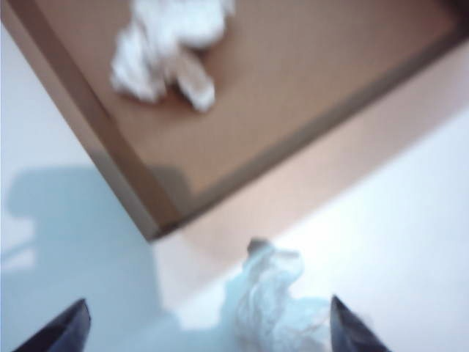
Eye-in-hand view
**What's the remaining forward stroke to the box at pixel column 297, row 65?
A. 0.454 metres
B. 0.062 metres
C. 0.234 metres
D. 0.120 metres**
D

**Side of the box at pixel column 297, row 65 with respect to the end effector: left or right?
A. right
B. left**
A

